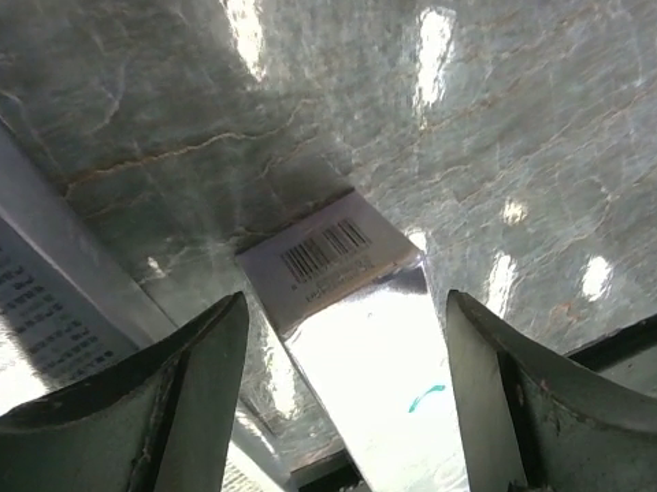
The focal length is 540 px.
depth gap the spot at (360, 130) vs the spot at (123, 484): 8.6 centimeters.
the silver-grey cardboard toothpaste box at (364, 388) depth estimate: 15.7 centimeters.
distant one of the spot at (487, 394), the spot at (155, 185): The spot at (155, 185).
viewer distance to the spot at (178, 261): 15.6 centimeters.
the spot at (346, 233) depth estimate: 15.3 centimeters.
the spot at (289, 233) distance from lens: 16.2 centimeters.
